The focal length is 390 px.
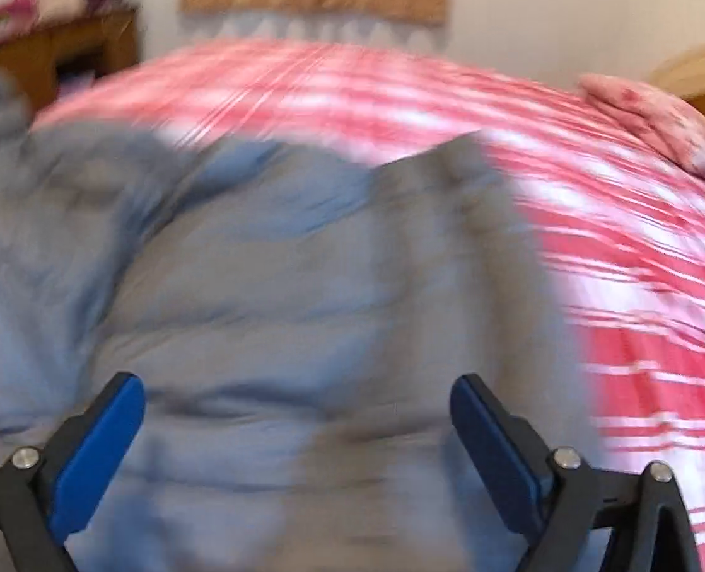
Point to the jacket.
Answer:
(242, 318)

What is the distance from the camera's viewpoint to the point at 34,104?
114.8 centimetres

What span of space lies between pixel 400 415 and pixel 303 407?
1.58 inches

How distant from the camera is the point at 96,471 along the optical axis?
0.070 meters

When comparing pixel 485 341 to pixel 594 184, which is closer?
pixel 485 341

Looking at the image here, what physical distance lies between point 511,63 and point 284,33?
4.258 ft

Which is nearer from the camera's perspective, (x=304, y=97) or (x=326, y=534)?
(x=326, y=534)

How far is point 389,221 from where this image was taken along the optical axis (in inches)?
9.85

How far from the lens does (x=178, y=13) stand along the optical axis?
171.0 centimetres

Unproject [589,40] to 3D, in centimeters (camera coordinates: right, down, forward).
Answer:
(142.5, -133.9, 156.7)

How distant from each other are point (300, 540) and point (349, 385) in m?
0.070

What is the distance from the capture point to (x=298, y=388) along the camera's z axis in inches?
6.14

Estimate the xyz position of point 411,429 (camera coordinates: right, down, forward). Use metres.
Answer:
(0.025, 0.058, 0.150)

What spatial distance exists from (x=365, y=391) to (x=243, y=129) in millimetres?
385

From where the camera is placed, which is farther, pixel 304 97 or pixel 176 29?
pixel 176 29

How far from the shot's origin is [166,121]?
44.5cm

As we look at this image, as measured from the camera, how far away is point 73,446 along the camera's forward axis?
0.209 feet

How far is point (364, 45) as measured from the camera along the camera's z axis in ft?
6.098
